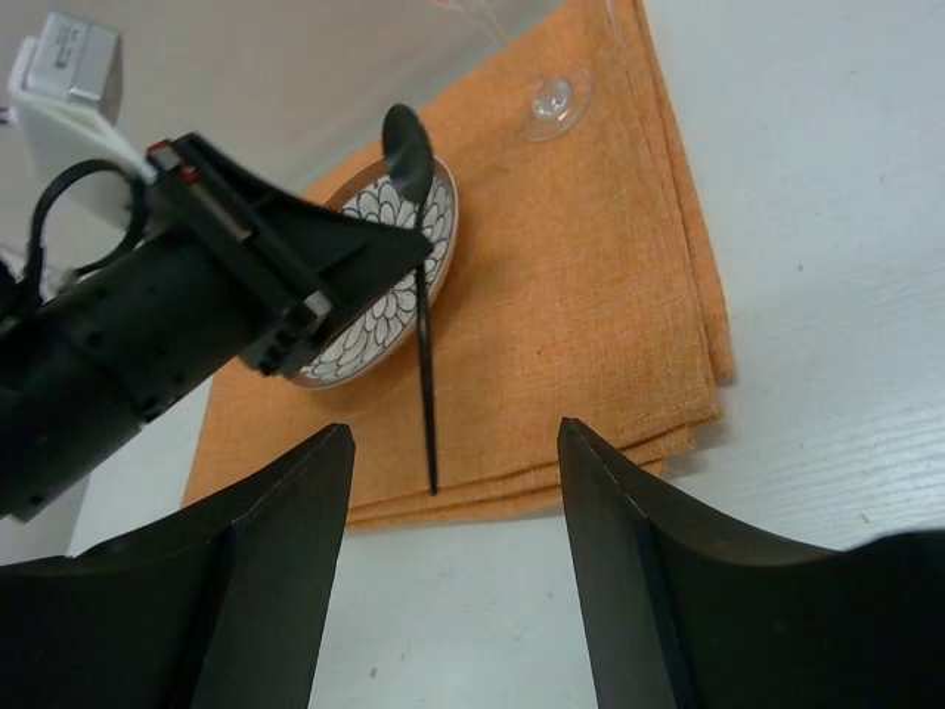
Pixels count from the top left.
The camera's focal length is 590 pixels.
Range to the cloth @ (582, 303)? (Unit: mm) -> Approximately 336 millimeters.
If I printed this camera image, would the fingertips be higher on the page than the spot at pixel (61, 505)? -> Yes.
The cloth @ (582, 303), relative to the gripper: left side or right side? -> Right.
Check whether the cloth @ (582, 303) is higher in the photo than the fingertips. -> Yes.
